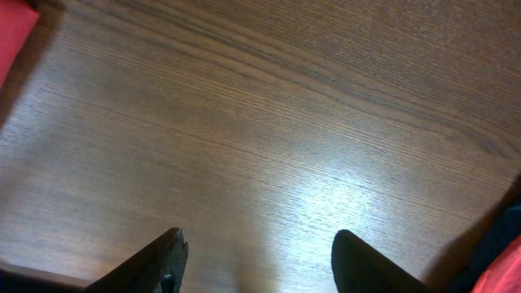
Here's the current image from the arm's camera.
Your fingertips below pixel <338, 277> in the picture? No.
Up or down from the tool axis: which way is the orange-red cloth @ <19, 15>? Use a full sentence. In the gripper's frame, pointing straight at the orange-red cloth @ <19, 15> requires the gripper to move up.
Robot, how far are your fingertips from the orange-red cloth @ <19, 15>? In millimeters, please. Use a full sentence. Distance from the claw tips to the orange-red cloth @ <19, 15> is estimated at 251 millimeters.
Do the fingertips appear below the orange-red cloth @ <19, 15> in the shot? Yes.
